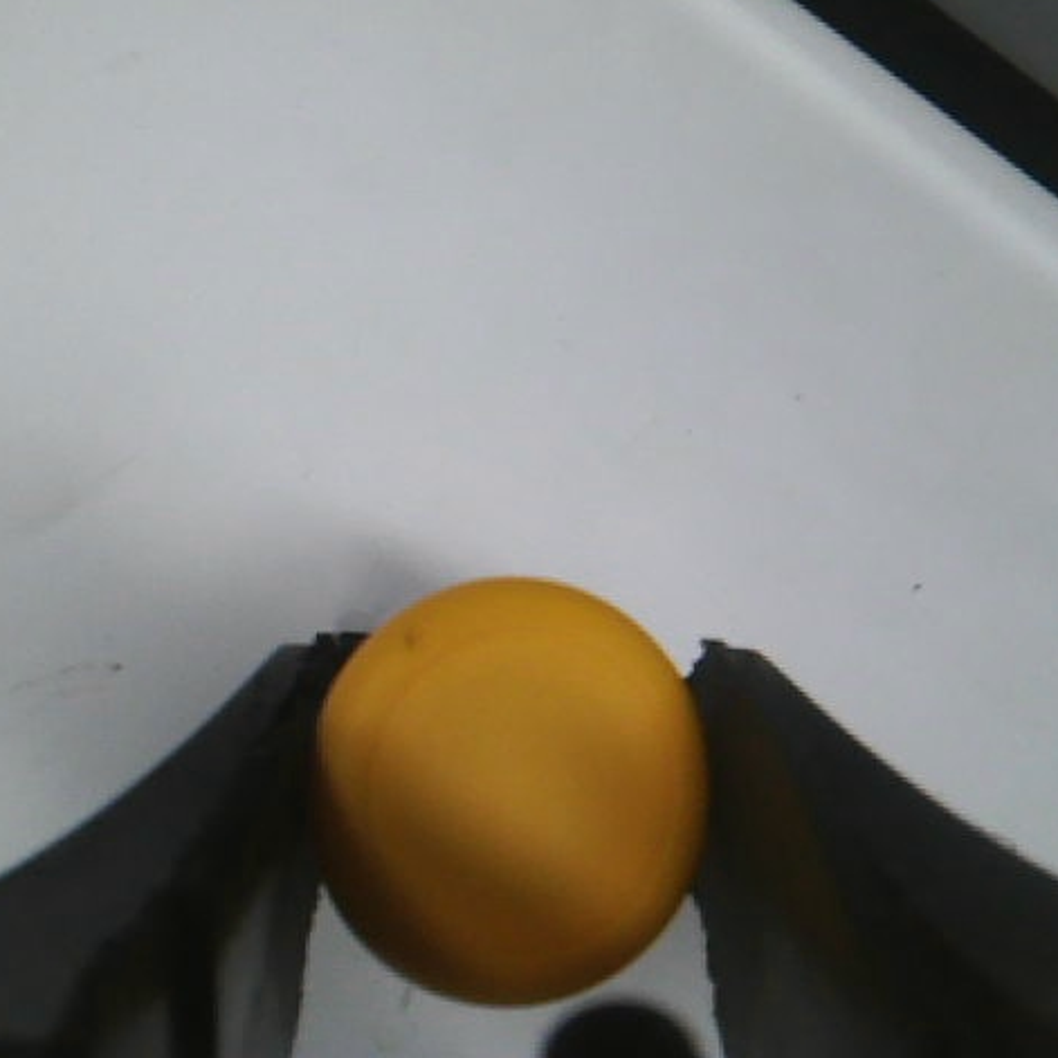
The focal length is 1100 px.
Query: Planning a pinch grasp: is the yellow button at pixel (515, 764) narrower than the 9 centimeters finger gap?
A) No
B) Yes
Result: B) Yes
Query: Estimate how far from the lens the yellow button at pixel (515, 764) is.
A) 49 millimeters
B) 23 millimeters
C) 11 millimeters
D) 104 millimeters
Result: D) 104 millimeters
